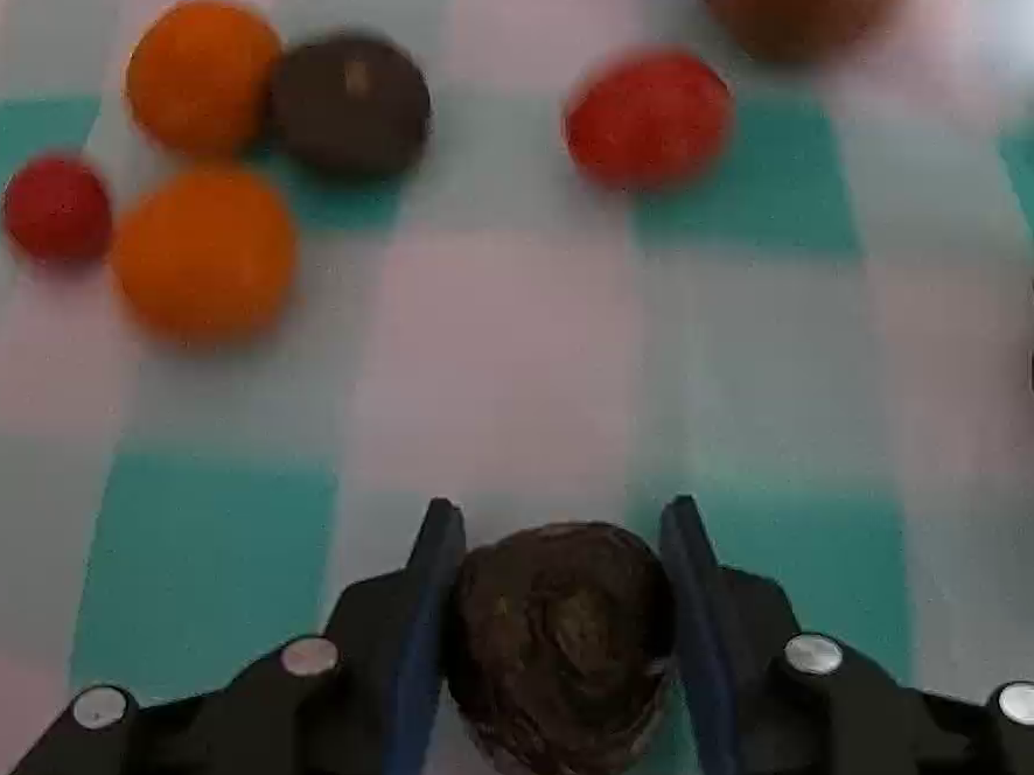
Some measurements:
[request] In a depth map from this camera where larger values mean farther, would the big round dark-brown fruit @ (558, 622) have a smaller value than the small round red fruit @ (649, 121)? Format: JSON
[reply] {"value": "yes"}
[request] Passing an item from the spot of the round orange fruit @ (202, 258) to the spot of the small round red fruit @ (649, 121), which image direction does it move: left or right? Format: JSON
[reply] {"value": "right"}
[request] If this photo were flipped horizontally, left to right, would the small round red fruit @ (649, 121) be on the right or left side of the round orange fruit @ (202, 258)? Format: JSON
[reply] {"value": "left"}
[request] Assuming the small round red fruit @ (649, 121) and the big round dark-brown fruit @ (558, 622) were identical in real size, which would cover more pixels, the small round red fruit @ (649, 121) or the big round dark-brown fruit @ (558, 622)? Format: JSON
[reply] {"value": "the big round dark-brown fruit"}
